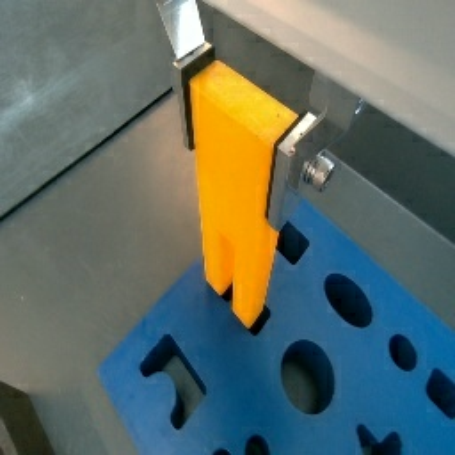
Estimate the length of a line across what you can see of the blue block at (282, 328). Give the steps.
Real size ≈ 26.5 cm
Opposite edges: (135, 328), (448, 328)
Size in the image = 448 − 135 = 313 px
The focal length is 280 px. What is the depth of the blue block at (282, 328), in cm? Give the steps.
Distance = focal length × real size / size in the image = 280 × 26.5 / 313 = 23.7 cm
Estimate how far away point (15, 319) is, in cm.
28.7
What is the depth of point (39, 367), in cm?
26.7
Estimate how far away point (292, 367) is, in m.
0.265
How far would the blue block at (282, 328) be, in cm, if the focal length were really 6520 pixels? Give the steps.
Distance = focal length × real size / size in the image = 6520 × 26.5 / 313 = 552.0 cm
